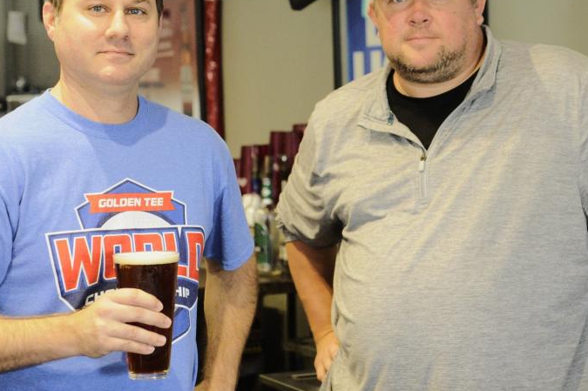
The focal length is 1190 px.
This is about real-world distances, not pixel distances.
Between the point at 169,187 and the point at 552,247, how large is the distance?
0.71 metres

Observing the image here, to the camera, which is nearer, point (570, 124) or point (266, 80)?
point (570, 124)

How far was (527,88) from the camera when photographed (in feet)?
7.13

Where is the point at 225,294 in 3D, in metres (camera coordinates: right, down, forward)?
(-0.12, 0.17, 2.08)

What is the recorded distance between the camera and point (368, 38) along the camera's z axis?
4017 millimetres

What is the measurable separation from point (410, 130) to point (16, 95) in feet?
15.2

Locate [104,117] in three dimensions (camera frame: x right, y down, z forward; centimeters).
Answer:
(-29, -12, 183)

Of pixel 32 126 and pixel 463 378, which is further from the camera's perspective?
pixel 463 378

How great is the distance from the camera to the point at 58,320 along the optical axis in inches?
62.3

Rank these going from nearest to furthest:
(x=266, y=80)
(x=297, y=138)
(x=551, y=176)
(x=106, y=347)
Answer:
1. (x=106, y=347)
2. (x=551, y=176)
3. (x=297, y=138)
4. (x=266, y=80)

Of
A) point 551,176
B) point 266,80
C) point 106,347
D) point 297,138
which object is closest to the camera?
point 106,347

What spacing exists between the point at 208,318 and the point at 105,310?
1.94 feet

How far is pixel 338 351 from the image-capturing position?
2388 mm

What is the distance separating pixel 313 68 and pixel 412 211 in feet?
7.66

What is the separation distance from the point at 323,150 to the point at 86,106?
70 centimetres

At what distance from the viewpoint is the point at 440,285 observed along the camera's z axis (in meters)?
2.13

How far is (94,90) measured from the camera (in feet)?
5.89

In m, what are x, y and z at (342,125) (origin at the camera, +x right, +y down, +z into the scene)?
(0.10, -0.14, 2.39)

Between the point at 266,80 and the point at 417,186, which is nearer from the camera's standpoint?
the point at 417,186

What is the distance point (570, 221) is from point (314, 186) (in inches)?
22.6

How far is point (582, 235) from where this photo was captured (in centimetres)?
212

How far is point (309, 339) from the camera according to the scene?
3.74 m

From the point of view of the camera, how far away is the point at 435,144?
219cm
